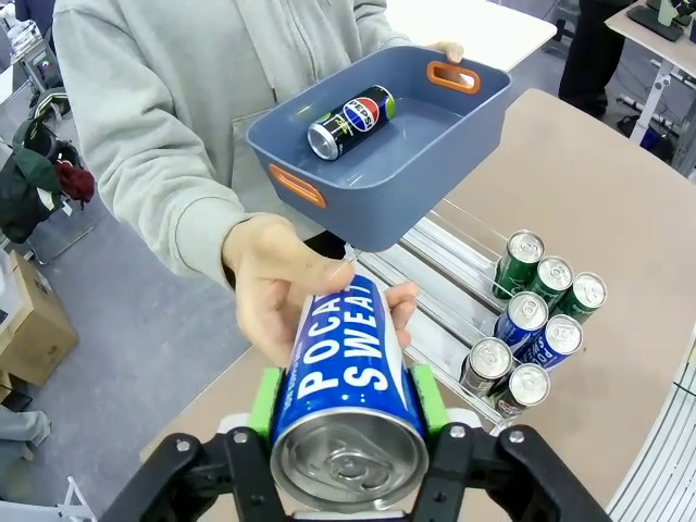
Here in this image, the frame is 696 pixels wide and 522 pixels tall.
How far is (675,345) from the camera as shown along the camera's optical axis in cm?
50.7

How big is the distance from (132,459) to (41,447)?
2.025 feet

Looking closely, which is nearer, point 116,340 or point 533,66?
point 116,340

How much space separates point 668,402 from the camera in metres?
0.572

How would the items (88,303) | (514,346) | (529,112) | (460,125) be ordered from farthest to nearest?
(88,303) > (529,112) > (514,346) > (460,125)

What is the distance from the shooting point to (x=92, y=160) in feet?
1.250

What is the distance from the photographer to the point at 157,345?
1598 millimetres

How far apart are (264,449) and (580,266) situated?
26.17 inches

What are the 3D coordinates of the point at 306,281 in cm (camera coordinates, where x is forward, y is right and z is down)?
(22.1, -2.5, 1.0)

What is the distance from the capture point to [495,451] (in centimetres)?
9.8

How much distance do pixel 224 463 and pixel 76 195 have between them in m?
2.441

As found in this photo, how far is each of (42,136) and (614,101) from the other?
11.834 ft

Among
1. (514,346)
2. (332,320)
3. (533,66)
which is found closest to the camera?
(332,320)

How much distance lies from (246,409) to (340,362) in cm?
50.2

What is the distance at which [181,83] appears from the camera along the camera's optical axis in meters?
0.418

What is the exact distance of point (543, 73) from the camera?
230.8 cm

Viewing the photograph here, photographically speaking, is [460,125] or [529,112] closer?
[460,125]

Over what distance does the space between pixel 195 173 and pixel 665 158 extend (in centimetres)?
251.6

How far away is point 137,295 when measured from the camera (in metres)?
1.748

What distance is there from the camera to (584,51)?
154.0 cm

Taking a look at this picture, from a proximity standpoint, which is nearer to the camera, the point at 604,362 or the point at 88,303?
the point at 604,362

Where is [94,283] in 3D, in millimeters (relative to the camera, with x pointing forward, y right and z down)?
(1821, -1399, 105)

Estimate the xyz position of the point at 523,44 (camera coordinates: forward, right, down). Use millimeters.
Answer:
(995, 536, -680)
